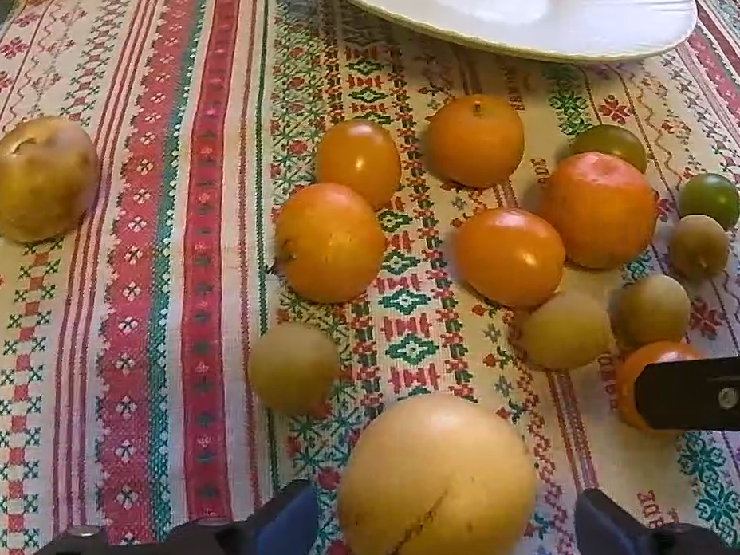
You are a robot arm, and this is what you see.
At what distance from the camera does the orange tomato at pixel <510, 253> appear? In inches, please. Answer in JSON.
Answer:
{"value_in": 7.5}
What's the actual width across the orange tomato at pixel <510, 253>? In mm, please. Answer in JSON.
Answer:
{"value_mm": 36}
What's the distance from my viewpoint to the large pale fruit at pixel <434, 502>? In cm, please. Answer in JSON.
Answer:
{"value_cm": 13.8}
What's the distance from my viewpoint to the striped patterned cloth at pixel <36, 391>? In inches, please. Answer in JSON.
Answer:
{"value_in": 6.6}
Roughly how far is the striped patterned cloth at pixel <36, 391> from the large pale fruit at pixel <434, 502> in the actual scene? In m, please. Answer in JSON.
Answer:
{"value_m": 0.141}
